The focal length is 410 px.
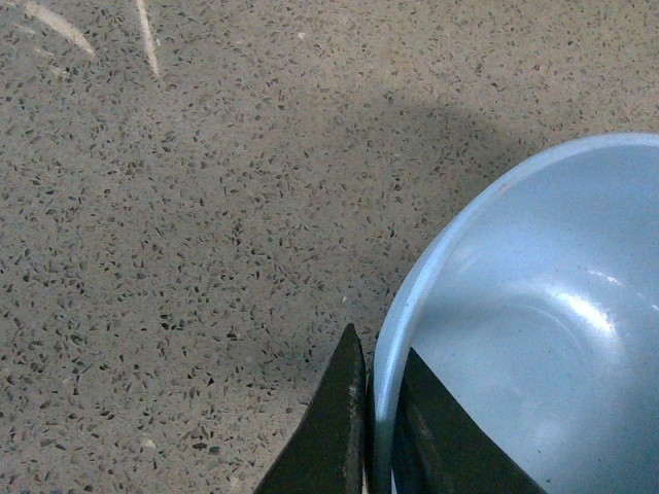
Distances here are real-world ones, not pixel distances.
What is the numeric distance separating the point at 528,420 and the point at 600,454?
0.088ft

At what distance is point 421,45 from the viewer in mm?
186

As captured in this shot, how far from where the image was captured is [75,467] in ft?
0.420

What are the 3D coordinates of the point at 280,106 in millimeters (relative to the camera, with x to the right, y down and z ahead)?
(-20, -60, 168)

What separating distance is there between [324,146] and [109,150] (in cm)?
8.2

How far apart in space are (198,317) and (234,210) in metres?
0.041

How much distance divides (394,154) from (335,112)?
30 mm

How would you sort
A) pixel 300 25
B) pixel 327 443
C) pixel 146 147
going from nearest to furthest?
pixel 327 443
pixel 146 147
pixel 300 25

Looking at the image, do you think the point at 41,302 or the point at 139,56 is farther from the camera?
the point at 139,56

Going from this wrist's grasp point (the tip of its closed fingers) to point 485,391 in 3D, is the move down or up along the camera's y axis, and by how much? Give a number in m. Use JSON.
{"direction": "down", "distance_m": 0.024}

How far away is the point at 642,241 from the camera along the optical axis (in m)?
0.127

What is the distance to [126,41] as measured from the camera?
6.43 inches

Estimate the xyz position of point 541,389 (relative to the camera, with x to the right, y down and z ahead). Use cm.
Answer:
(7.2, 4.6, 13.8)

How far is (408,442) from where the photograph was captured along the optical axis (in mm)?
74

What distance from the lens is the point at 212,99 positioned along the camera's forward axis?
0.164 meters

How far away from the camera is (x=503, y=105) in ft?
0.611

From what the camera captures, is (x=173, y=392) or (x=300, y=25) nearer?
(x=173, y=392)

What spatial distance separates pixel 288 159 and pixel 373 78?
54mm

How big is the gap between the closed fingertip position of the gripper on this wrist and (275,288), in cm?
5.7

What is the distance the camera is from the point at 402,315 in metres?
0.082

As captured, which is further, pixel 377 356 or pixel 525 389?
pixel 525 389

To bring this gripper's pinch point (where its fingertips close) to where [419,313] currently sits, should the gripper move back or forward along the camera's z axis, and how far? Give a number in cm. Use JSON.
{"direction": "back", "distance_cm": 1.9}

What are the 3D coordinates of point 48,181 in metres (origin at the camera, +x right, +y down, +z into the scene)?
(-0.100, -0.026, 0.146)

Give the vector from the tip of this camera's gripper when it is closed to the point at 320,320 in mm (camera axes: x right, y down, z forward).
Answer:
(-12, 3, 49)

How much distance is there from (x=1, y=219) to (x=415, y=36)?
0.182 metres

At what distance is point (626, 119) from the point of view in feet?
0.643

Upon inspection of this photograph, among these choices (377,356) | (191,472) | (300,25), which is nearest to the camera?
(377,356)
